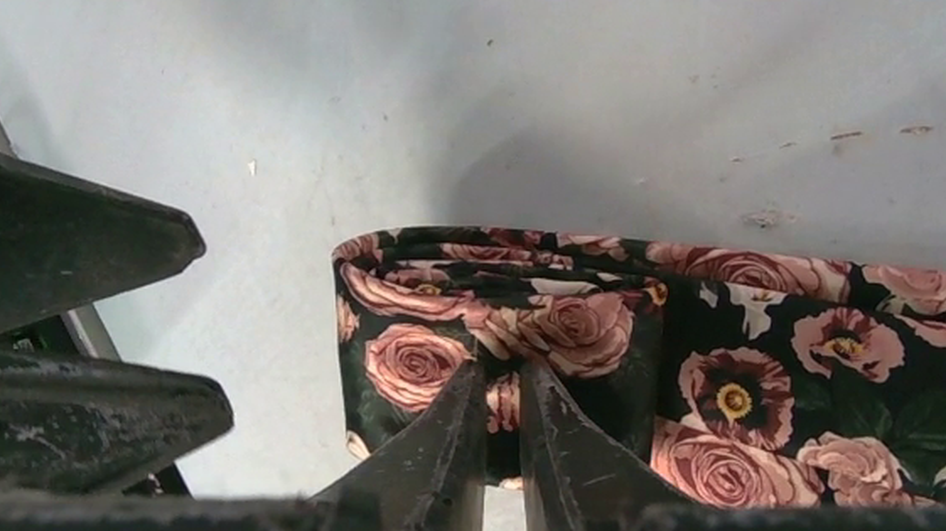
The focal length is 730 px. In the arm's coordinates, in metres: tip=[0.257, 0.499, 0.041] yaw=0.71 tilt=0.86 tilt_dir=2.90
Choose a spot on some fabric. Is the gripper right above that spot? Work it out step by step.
Fabric: at (808, 381)
Where the gripper would land: (499, 373)
Gap right in the picture ≈ 0.056 m
Gap up in the picture ≈ 0.004 m
Picture right, in the arm's axes = (cos(yaw), sin(yaw)) = (cos(0.71), sin(0.71)) = (0.758, 0.652)
Picture up, in the arm's axes = (-sin(yaw), cos(yaw)) = (-0.652, 0.758)
Move = gap right × picture right + gap up × picture up = 0.056 × (0.758, 0.652) + 0.004 × (-0.652, 0.758) = (0.040, 0.040) m
New position = tip + move = (0.257, 0.499) + (0.040, 0.040) = (0.297, 0.539) m
Length of the move = √(0.040² + 0.040²) = 0.057 m
Lined up (within 0.02 m)? 0.057 ≥ 0.02, so no
